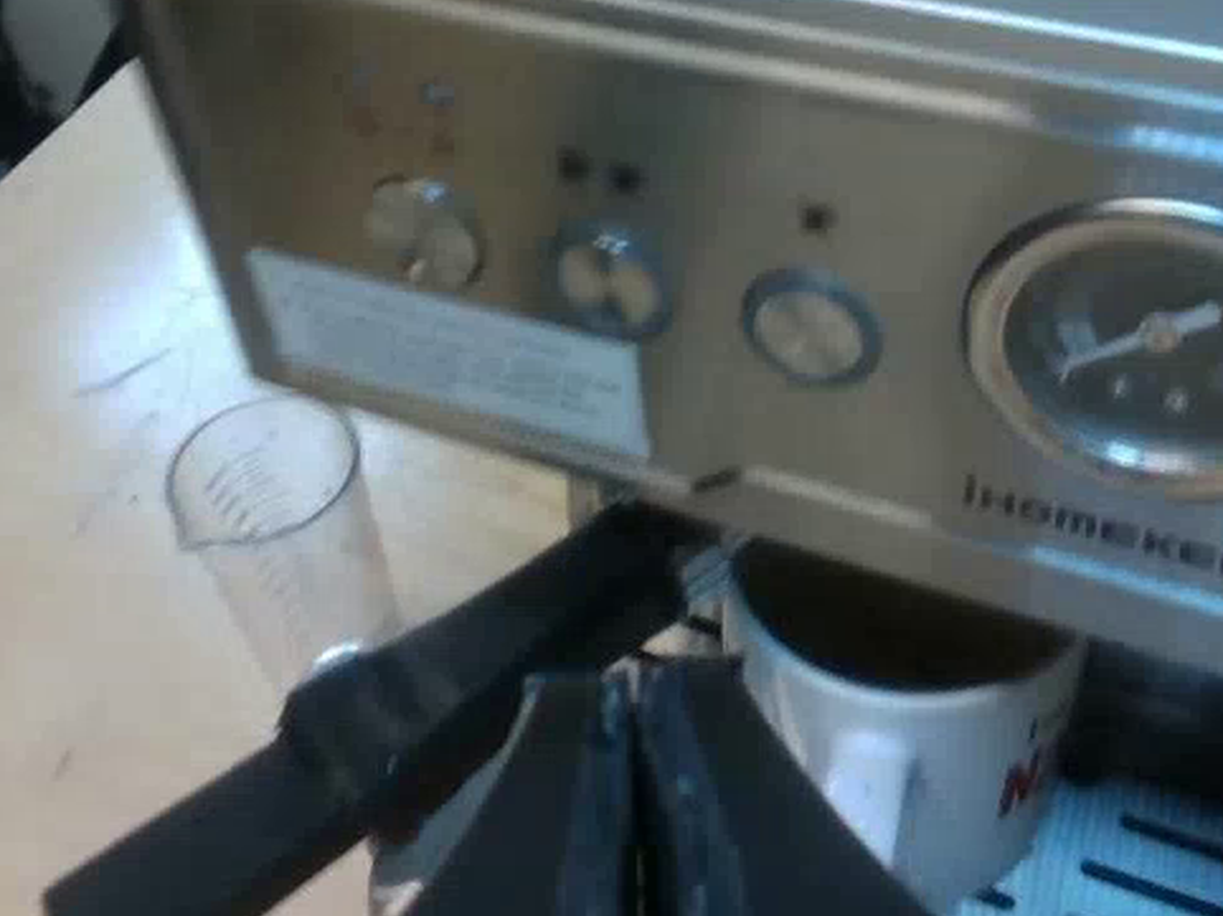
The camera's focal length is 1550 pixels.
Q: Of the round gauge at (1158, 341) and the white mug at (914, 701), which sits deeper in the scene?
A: The white mug.
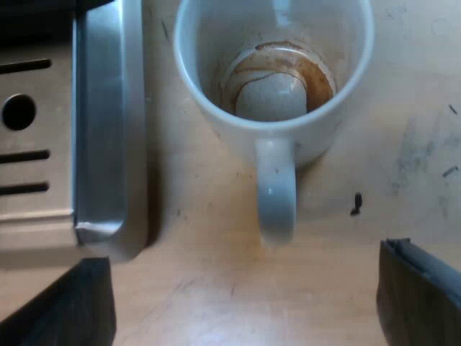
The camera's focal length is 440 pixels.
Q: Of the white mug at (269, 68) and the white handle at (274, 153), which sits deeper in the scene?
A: The white mug.
